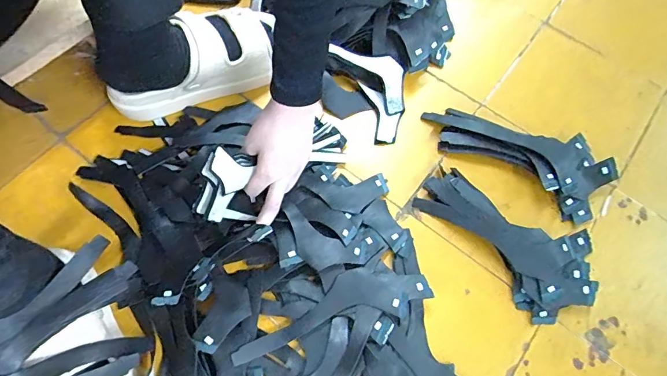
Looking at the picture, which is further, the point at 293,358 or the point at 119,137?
the point at 119,137

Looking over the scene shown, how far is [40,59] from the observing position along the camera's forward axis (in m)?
0.461

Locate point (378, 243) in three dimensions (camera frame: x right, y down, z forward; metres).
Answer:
(0.053, 0.066, 0.491)

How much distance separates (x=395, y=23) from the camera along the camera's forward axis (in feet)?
1.821

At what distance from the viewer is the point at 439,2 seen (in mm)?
591

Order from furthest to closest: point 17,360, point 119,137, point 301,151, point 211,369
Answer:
1. point 119,137
2. point 301,151
3. point 211,369
4. point 17,360

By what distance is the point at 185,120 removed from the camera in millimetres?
553

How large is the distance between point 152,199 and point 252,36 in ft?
0.794

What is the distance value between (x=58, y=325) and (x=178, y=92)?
0.299m

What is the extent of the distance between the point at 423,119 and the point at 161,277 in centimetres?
38.3

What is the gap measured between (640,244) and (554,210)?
11.9 cm

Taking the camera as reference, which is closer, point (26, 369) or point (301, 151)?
point (26, 369)

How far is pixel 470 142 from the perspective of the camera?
531 millimetres

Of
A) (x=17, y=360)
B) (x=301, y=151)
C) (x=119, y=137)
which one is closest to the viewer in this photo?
(x=17, y=360)

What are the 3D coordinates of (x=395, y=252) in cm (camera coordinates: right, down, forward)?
(7.3, 7.6, 49.1)

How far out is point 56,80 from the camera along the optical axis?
1.840 ft

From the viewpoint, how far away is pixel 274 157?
46.0 cm

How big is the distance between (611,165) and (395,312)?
0.322 m

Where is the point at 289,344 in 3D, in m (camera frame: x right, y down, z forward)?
(-0.048, 0.171, 0.455)

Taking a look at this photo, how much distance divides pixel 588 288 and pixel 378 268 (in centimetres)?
23.2

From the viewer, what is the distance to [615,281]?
502 mm

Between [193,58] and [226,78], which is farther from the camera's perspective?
[226,78]

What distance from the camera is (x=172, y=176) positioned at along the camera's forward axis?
0.521 metres
